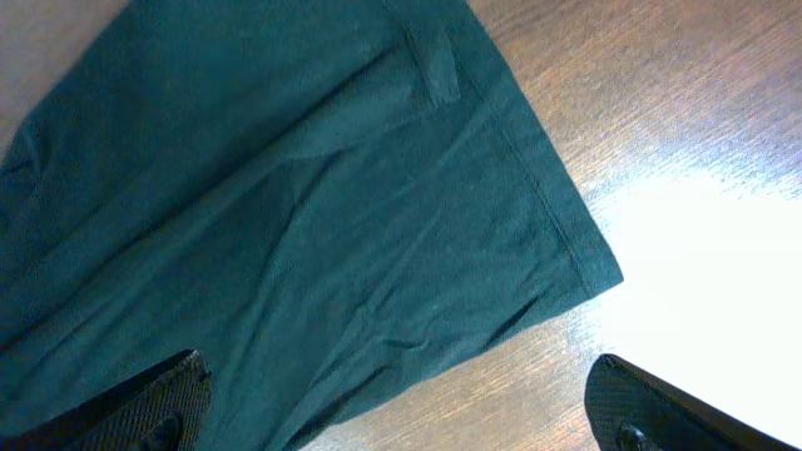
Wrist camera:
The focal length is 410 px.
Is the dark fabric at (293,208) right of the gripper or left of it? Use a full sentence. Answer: With the gripper as reference, the dark fabric at (293,208) sits to the left.
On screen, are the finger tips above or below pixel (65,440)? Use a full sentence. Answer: The finger tips appear above pixel (65,440) in the photo.
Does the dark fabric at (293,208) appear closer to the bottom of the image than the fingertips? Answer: No.
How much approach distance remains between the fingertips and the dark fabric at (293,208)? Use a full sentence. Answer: The remaining forward travel before the fingers are even with the dark fabric at (293,208) is 196 millimetres.
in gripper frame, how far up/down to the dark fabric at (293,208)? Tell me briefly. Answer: You'd move 39 millimetres down.
